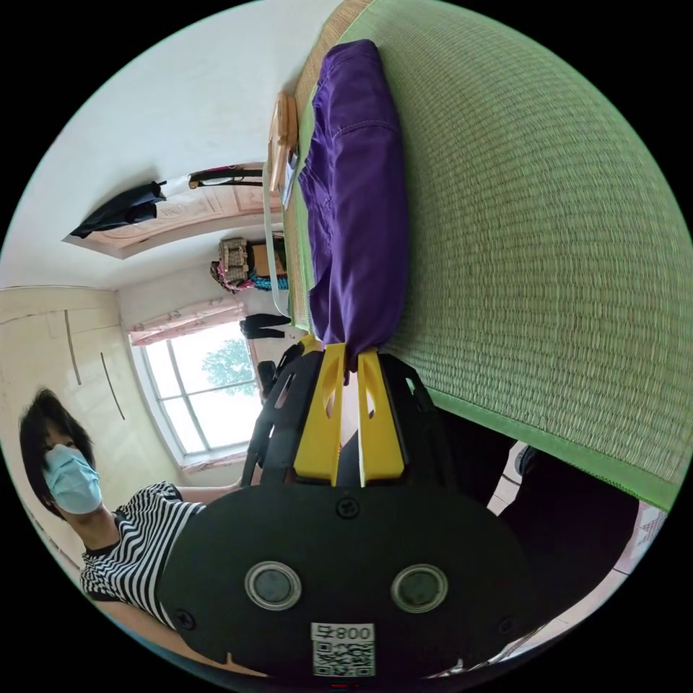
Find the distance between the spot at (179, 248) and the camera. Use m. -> 1.30 m
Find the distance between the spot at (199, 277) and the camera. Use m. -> 2.08 m
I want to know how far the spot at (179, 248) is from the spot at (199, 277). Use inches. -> 34 in
